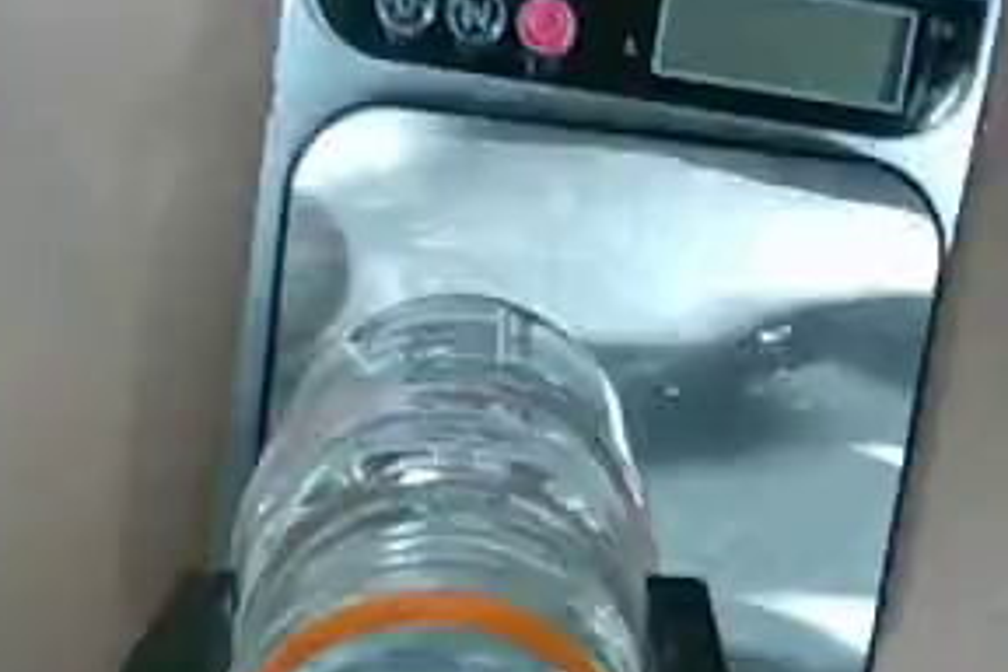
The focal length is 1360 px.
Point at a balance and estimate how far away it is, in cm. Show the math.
Position in the image: (645, 96)
Edge pixels: (260, 199), (932, 333)
Size in the image = √((932 − 260)² + (333 − 199)²) = 685 px
Physical size ≈ 14.6 cm
Depth = focal length × physical size ÷ size in the image = 1360 × 14.6 ÷ 685 = 29.0 cm
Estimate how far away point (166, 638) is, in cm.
13.4
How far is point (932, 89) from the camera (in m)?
0.29
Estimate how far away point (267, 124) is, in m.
0.29
